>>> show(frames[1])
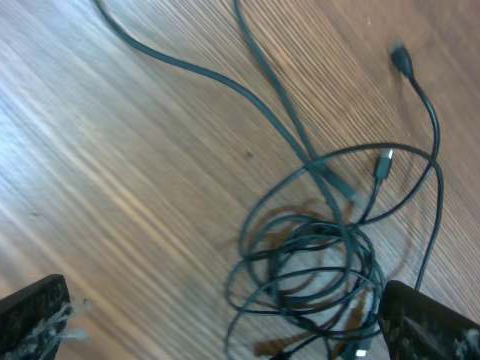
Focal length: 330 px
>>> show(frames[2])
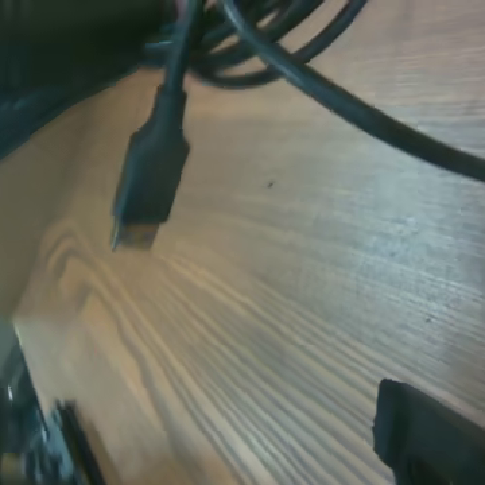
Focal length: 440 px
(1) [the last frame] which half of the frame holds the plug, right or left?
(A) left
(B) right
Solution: (A)
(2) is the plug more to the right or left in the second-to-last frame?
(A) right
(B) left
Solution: (A)
